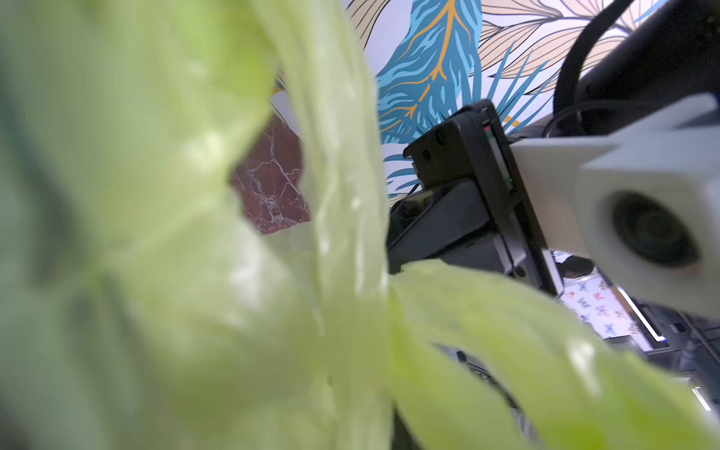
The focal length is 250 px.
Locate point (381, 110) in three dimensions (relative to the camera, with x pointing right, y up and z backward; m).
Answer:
(0.055, 0.259, -0.617)

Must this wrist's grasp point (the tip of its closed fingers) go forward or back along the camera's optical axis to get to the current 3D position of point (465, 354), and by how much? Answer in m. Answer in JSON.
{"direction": "back", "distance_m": 0.042}

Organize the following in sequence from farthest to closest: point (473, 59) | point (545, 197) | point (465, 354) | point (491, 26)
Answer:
1. point (473, 59)
2. point (491, 26)
3. point (545, 197)
4. point (465, 354)

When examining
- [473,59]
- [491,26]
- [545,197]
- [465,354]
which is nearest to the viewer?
[465,354]

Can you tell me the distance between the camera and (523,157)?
0.371 ft

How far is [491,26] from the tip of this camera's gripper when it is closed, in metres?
0.635

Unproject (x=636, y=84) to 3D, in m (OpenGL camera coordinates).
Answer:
(0.128, 0.060, -0.116)

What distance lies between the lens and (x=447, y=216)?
4.50 inches

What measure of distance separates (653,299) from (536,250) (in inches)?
2.03

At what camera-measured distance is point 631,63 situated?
0.116 metres

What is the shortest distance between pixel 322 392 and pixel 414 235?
0.068 meters

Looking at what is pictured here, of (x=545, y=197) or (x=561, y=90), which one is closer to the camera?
(x=545, y=197)

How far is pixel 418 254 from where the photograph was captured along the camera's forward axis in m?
0.115

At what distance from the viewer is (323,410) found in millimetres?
73

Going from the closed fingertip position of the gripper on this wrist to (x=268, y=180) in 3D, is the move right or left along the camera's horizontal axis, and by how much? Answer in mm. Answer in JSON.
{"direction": "left", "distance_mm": 167}

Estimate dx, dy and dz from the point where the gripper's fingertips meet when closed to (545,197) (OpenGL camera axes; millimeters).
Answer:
(81, 61, -14)

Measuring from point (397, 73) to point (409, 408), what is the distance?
0.611 m

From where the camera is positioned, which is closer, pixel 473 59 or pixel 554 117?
pixel 554 117

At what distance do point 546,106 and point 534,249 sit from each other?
673 millimetres

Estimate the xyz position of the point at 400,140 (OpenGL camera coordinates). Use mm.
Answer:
(110, 209, -674)

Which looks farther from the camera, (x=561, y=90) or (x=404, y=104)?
(x=404, y=104)

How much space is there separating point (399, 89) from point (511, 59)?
240 mm

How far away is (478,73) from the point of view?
0.558m

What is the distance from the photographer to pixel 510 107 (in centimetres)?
61.1

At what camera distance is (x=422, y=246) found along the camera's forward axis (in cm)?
11.5

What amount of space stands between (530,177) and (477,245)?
0.037 meters

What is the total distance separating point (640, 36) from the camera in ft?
0.372
